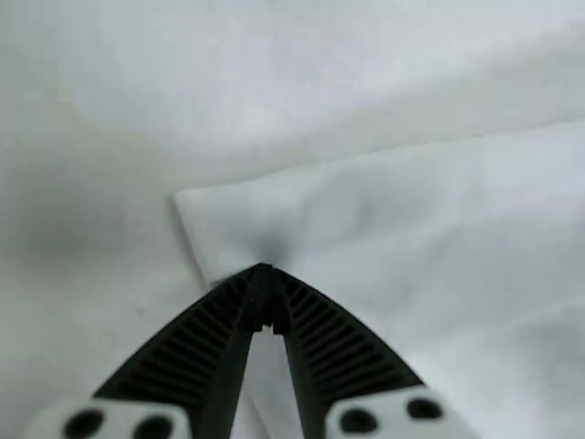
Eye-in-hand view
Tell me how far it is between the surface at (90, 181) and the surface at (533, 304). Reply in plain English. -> Measured point to point, the surface at (90, 181) and the surface at (533, 304) are 0.151 m apart.
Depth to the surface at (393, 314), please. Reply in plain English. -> The surface at (393, 314) lies at roughly 0.144 m from the camera.
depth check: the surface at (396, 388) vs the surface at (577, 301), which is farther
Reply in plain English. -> Of the pair the surface at (396, 388) and the surface at (577, 301), the one farther out is the surface at (577, 301).
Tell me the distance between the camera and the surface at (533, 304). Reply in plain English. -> The distance between the lens and the surface at (533, 304) is 0.144 m.
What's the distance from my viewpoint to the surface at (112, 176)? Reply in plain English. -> Relative to the camera, the surface at (112, 176) sits at a depth of 0.123 m.
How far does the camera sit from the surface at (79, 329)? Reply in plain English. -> In camera coordinates, the surface at (79, 329) has a depth of 0.143 m.
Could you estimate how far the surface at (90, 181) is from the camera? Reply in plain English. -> The image puts the surface at (90, 181) at a depth of 0.124 m.
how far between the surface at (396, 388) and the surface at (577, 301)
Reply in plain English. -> The estimated distance from the surface at (577, 301) to the surface at (396, 388) is 0.098 m.
